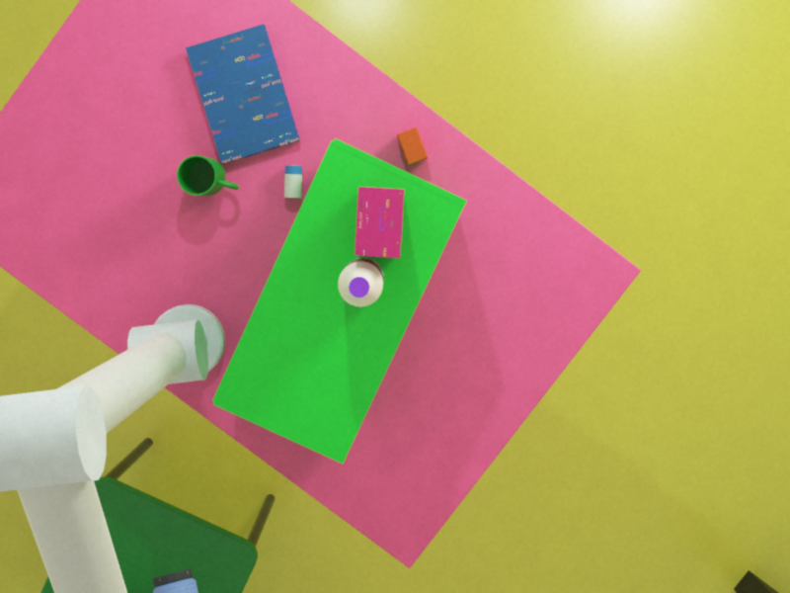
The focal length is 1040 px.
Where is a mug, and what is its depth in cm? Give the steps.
Position in the image: (202, 176)
Endpoints: (177, 175), (225, 175)
Size in the image = 225 − 177 = 48 px
Real size ≈ 8.9 cm
Depth = focal length × real size / size in the image = 1040 × 8.9 / 48 = 192.8 cm
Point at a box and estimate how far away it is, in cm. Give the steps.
Position in the image: (379, 221)
Endpoints: (377, 256), (381, 188)
Size in the image = √((381 − 377)² + (256 − 188)²) = 68 px
Real size ≈ 10.0 cm
Depth = focal length × real size / size in the image = 1040 × 10.0 / 68 = 152.9 cm
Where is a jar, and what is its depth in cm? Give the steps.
Position in the image: (176, 583)
Endpoints: (153, 581), (195, 581)
Size in the image = 195 − 153 = 42 px
Real size ≈ 6.6 cm
Depth = focal length × real size / size in the image = 1040 × 6.6 / 42 = 163.4 cm
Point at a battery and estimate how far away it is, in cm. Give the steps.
Position in the image: (292, 181)
Endpoints: (293, 165), (293, 197)
Size in the image = 197 − 165 = 32 px
Real size ≈ 6.0 cm
Depth = focal length × real size / size in the image = 1040 × 6.0 / 32 = 195.0 cm
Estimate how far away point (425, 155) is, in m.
1.95
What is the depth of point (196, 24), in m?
1.98
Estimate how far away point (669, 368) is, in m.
2.92
